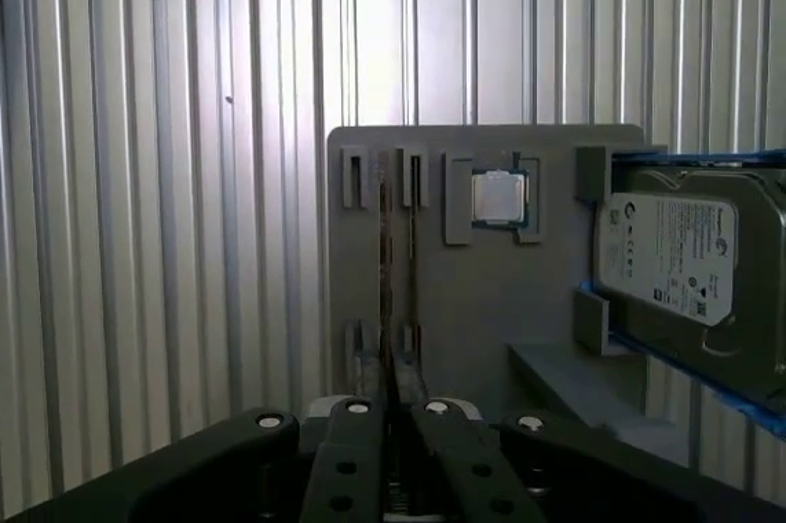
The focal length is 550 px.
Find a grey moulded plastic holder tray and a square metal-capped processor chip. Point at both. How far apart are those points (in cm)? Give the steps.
Grey moulded plastic holder tray: at (483, 318), depth ≈ 35.1 cm
Square metal-capped processor chip: at (500, 197), depth ≈ 33.8 cm
Offset across the image ≈ 7.9 cm
Depth offset = 35.1 - 33.8 = 1.3 cm
Straight-line distance = sqrt(offset across the image^2 + depth offset^2) = sqrt(7.9^2 + 1.3^2) = 8.0 cm
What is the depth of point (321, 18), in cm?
34.3
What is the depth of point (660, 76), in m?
0.355
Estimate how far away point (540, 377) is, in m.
0.301
